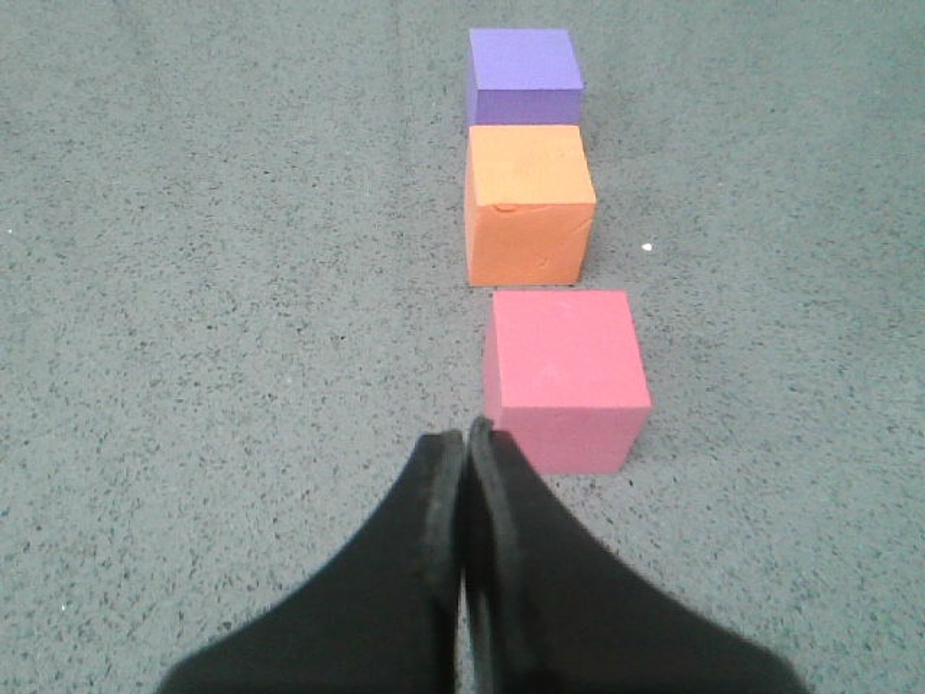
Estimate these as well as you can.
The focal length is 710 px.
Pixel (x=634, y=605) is 22.3 cm above the table.
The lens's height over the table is 29.4 cm.
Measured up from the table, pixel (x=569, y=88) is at 5.9 cm.
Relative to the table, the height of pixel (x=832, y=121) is 0.0 cm.
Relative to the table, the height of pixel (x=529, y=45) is 5.9 cm.
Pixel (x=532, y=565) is 21.7 cm above the table.
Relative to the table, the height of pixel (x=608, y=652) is 22.8 cm.
